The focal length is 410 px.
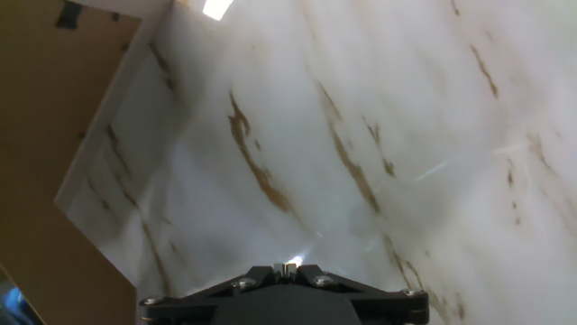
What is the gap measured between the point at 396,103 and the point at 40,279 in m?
0.297

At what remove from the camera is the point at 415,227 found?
0.948 ft

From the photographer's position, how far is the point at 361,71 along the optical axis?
299 mm

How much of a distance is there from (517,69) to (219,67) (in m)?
0.224

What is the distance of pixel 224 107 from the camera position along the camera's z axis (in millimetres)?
347

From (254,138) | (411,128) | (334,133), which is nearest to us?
(411,128)

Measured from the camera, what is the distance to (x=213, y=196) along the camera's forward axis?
35.7 cm

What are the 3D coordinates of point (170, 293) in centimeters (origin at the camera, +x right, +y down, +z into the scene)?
(-11.2, 12.6, 38.2)

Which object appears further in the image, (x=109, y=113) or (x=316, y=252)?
(x=109, y=113)

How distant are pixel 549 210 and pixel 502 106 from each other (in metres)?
0.071

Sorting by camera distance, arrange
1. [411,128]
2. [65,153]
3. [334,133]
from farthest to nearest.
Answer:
[65,153] → [334,133] → [411,128]

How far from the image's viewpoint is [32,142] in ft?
1.064

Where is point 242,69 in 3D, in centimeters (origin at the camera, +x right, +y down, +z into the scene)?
(-4.1, -7.5, 33.9)

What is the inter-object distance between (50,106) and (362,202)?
0.251 m

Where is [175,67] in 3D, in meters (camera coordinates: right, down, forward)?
(-0.104, -0.082, 0.366)

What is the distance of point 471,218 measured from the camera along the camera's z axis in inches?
10.79

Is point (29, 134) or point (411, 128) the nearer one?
point (411, 128)

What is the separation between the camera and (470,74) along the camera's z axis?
0.270m

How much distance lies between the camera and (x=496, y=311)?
0.271m

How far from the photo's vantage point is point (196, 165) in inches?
14.27

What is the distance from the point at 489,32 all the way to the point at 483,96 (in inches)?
1.61

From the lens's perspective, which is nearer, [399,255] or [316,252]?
[399,255]

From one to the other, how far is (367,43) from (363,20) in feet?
0.056
